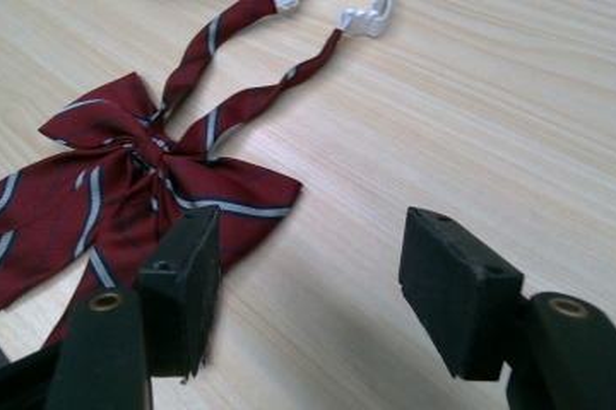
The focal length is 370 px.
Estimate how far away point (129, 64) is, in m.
0.22
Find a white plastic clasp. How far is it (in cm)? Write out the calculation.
Location: (367, 19)
Endpoints: (339, 18), (387, 18)
Apparent span = 387 - 339 = 48 px
Actual span ≈ 2.5 cm
Distance = focal length * actual span / apparent span = 370 * 2.5 / 48 = 19.3 cm
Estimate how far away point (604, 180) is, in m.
0.15
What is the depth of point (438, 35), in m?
0.19
